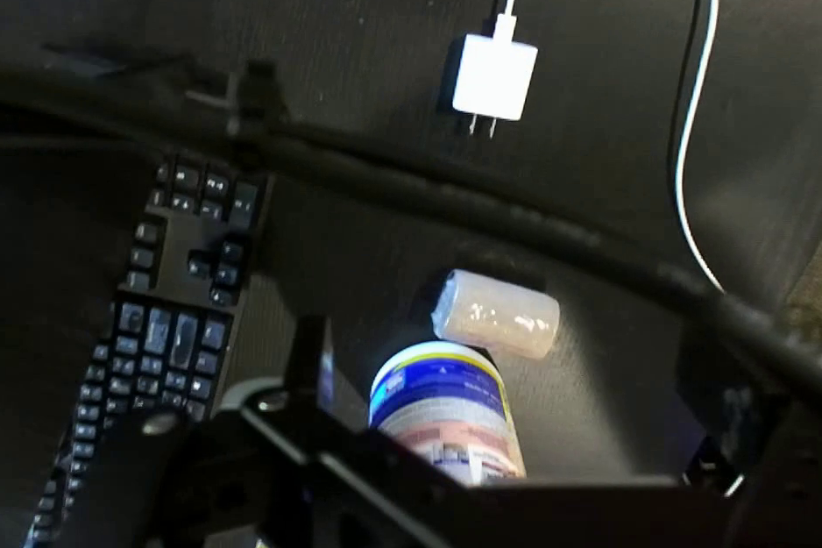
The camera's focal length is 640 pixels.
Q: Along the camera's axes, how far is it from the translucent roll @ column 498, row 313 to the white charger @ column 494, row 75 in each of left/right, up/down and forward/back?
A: left: 0.4 inches; up: 5.8 inches; back: 1.8 inches
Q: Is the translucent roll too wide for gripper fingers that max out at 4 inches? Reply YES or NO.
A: NO
